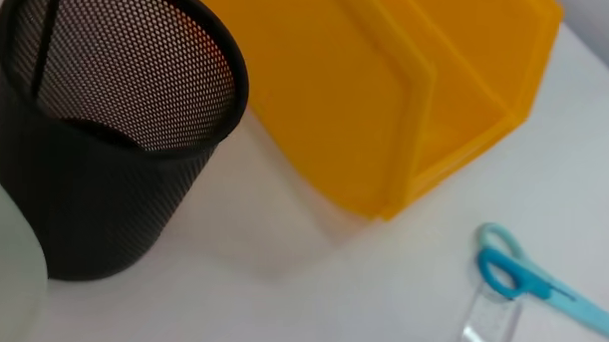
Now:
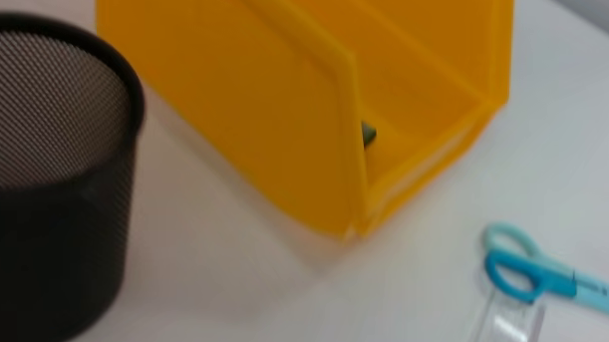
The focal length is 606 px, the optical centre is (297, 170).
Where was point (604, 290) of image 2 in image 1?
[573, 298]
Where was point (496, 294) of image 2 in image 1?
[484, 287]
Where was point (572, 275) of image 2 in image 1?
[549, 281]
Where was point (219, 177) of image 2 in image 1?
[255, 138]
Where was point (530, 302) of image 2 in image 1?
[511, 298]
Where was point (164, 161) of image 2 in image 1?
hidden
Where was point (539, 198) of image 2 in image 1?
[529, 204]
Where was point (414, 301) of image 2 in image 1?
[415, 283]
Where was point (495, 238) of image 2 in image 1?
[489, 237]
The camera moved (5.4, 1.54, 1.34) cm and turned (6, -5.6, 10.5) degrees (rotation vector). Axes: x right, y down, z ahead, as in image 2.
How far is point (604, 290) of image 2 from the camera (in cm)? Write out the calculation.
In image 1: (573, 298)
Lens distortion: small
Corrected for the turn = (573, 298) rotated by (-6, 5.6, -10.5) degrees = (683, 312)
Disparity in x = 683 − 604 = 79 px
Pixels from centre = 683 − 297 = 386 px
Depth = (focal length × move right − pixels from centre × move ahead) / disparity = (606 × 5.4 − 386 × 1.34) / 79 = (3272.4 − 517.24) / 79 = 2755.16 / 79 = 34.9 cm
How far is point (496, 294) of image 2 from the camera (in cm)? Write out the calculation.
In image 1: (484, 287)
Lens distortion: small
Corrected for the turn = (484, 287) rotated by (-6, 5.6, -10.5) degrees = (582, 316)
Disparity in x = 582 − 496 = 86 px
Pixels from centre = 582 − 297 = 285 px
Depth = (focal length × move right − pixels from centre × move ahead) / disparity = (606 × 5.4 − 285 × 1.34) / 86 = (3272.4 − 381.9) / 86 = 2890.5 / 86 = 33.6 cm
